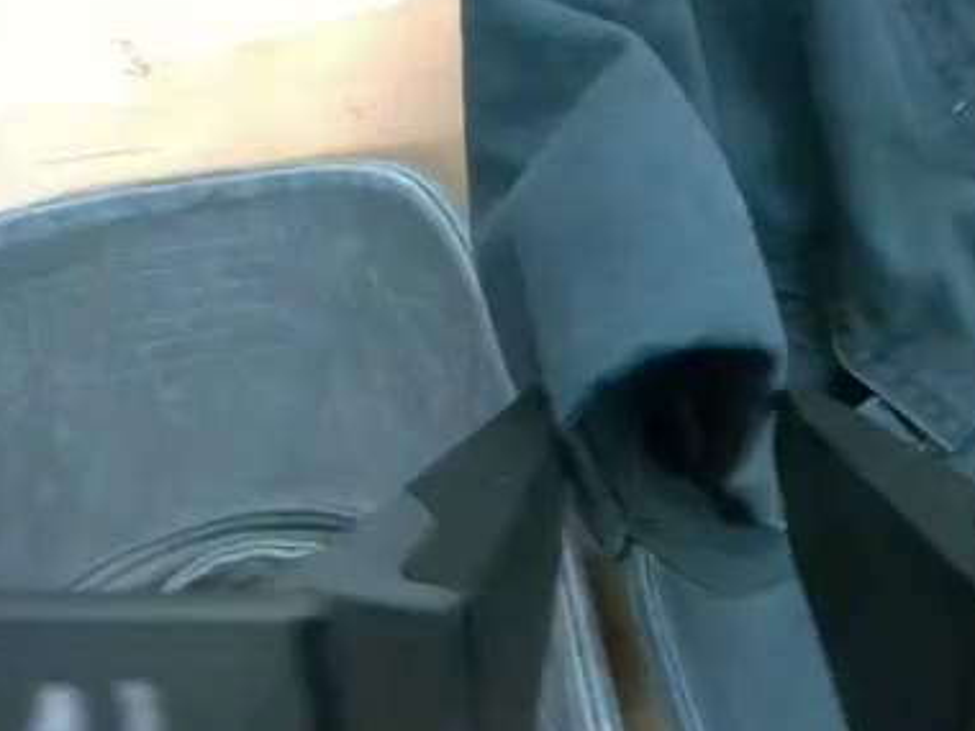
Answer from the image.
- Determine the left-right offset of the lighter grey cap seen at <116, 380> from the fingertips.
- Left: 4.4 inches.
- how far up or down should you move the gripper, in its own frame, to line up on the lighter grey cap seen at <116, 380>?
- Down: 0.9 inches.
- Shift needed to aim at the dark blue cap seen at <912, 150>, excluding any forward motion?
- Right: 2.1 inches, up: 0.9 inches.
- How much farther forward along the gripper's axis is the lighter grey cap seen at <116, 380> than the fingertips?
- 2.3 inches.
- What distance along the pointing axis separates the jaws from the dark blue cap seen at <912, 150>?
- 3.0 inches.
